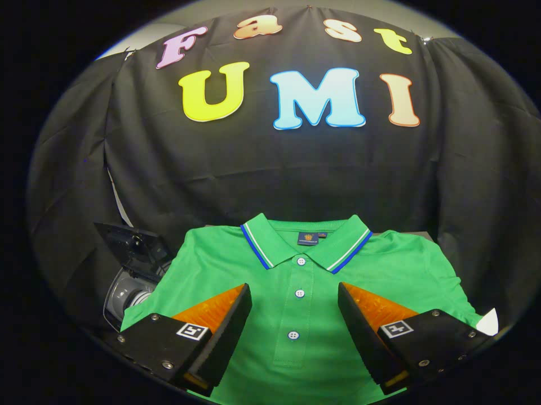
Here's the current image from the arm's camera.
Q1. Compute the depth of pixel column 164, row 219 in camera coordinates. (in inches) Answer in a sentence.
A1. Its depth is about 33.2in.

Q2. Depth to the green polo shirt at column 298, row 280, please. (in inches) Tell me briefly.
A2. About 6.8in from the camera.

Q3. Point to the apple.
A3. No apple in view, so I can't say.

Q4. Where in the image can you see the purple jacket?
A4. I'd need a view that shows the purple jacket, and this one doesn't.

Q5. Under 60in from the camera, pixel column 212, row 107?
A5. Yes

